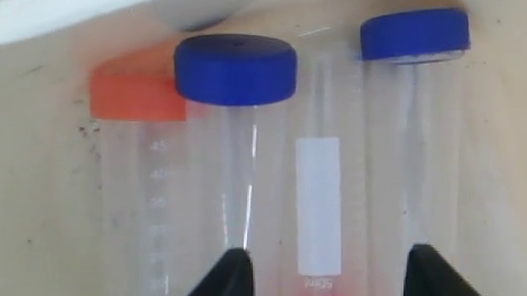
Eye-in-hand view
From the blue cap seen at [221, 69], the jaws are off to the right as seen in the photo.
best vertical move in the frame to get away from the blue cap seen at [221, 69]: down
